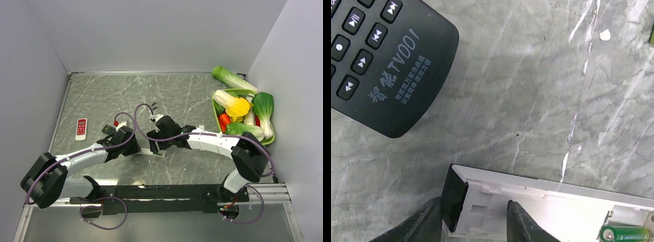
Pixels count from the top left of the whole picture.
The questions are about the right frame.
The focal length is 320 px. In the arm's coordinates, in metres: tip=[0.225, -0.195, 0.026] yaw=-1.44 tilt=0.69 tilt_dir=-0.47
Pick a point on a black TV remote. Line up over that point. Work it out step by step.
Black TV remote: at (339, 35)
Spot straight below the gripper: (474, 207)
Error right in the image: about -0.048 m
Error up in the image: about 0.072 m
Image right, in the arm's axes = (cos(yaw), sin(yaw)) = (cos(-1.44), sin(-1.44)) = (0.130, -0.991)
Image up, in the arm's axes = (-sin(yaw), cos(yaw)) = (0.991, 0.130)
Move = error right * image right + error up * image up = -0.048 * (0.130, -0.991) + 0.072 * (0.991, 0.130) = (0.065, 0.057) m
New position = tip + move = (0.225, -0.195) + (0.065, 0.057) = (0.290, -0.138) m
Distance to move = sqrt(0.065^2 + 0.057^2) = 0.086 m
Lined up to begin with (within 0.02 m)? 0.086 >= 0.02, so no
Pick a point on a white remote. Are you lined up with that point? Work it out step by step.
White remote: at (554, 212)
Spot straight below the gripper: (474, 207)
Error right in the image: about 0.042 m
Error up in the image: about -0.009 m
Image right, in the arm's axes = (cos(yaw), sin(yaw)) = (cos(-1.44), sin(-1.44)) = (0.130, -0.991)
Image up, in the arm's axes = (-sin(yaw), cos(yaw)) = (0.991, 0.130)
Move = error right * image right + error up * image up = 0.042 * (0.130, -0.991) + (-0.009) * (0.991, 0.130) = (-0.003, -0.043) m
New position = tip + move = (0.225, -0.195) + (-0.003, -0.043) = (0.222, -0.238) m
Distance to move = sqrt((-0.003)^2 + (-0.043)^2) = 0.043 m
Lined up (within 0.02 m)? 0.043 >= 0.02, so no
